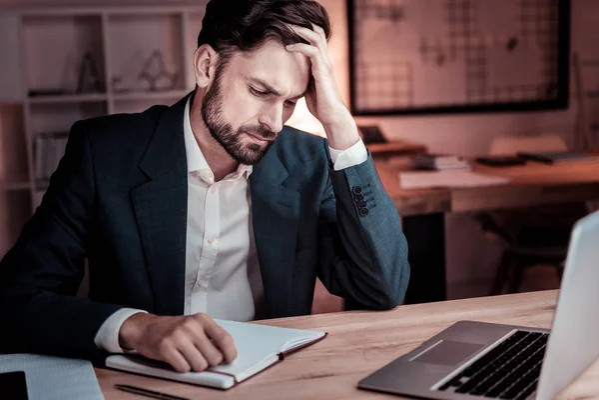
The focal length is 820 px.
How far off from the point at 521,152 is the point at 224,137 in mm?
2611

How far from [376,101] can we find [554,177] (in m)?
2.21

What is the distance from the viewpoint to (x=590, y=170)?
3.51m

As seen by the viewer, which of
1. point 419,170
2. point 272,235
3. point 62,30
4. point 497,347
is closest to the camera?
point 497,347

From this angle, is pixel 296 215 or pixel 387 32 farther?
pixel 387 32

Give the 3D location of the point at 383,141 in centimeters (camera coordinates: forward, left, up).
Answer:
(502, -52, 36)

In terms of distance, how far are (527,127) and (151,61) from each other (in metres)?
2.59

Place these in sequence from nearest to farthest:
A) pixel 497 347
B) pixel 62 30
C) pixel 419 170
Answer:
pixel 497 347
pixel 419 170
pixel 62 30

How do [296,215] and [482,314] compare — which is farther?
[296,215]

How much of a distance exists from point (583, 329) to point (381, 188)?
0.68m

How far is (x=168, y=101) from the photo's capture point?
17.0 feet

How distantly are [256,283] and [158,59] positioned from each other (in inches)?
138

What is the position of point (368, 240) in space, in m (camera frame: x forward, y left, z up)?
(1.70, -0.14, -0.08)

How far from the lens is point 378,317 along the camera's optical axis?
1555 mm

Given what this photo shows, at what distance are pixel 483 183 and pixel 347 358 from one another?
197cm

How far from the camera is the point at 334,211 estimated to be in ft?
6.12

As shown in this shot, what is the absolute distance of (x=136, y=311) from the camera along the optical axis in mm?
1362

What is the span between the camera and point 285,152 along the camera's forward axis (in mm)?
1879

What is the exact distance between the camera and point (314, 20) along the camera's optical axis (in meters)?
1.78

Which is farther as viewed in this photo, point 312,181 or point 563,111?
point 563,111

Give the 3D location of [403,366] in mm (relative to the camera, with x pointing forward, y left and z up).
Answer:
(1238, -158, -252)

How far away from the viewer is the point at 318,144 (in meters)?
1.89

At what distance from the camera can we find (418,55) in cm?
539
